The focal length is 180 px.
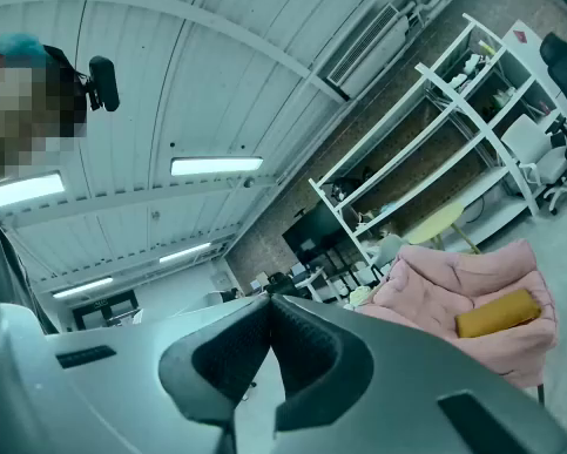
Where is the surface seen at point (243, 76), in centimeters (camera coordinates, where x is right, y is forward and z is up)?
(-41.1, 150.1, 160.1)

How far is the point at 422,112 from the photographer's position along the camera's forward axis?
189.4 cm

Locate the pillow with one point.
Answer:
[500, 312]

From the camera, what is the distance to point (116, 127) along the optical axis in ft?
3.75

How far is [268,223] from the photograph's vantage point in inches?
179.49

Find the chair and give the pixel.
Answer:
[461, 307]

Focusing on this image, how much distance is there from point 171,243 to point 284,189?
10.070 feet

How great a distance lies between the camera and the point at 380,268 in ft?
6.88

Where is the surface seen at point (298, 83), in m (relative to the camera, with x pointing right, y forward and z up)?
(0.229, 1.961, 1.906)

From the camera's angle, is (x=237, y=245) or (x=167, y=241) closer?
(x=167, y=241)

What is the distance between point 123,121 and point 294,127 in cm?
248.5

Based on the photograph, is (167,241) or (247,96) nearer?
(247,96)

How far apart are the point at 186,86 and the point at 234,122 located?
32.19 inches

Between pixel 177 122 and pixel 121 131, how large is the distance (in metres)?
0.60

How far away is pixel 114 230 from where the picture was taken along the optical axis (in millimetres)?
2296

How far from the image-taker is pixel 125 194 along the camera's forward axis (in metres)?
1.85

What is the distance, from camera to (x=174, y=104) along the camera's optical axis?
135.3 cm

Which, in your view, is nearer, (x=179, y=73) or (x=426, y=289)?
(x=426, y=289)

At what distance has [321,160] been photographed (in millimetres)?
3189
